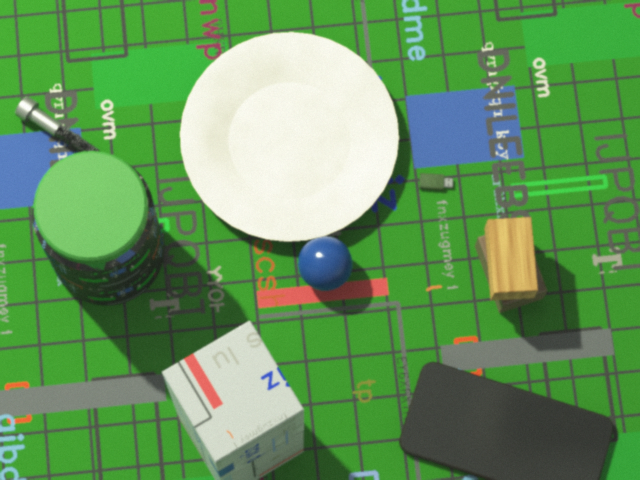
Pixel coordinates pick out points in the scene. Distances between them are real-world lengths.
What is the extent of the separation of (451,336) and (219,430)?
288 mm

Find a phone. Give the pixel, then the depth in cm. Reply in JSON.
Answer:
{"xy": [501, 429], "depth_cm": 153.3}

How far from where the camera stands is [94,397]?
1.545 metres

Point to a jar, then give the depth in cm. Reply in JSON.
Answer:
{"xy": [99, 227], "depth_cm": 142.9}

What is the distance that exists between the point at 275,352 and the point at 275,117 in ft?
0.631

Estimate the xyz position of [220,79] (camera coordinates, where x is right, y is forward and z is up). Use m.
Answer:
(-0.080, 1.595, 0.129)

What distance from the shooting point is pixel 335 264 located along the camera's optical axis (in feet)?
5.022

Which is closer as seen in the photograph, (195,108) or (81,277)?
(81,277)

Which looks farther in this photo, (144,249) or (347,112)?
(347,112)

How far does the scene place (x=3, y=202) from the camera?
5.191 ft

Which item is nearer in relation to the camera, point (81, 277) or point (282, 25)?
point (81, 277)

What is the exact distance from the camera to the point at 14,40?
1.616 metres

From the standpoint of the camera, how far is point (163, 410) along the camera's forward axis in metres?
1.543

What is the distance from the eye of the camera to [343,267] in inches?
60.43

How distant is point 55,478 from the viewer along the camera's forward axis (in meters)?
1.529

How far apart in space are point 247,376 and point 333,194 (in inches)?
10.83

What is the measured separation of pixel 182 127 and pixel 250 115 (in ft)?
0.189

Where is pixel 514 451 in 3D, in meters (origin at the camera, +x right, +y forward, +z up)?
(0.150, 1.529, -0.164)

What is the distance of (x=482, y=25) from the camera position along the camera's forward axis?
63.92 inches
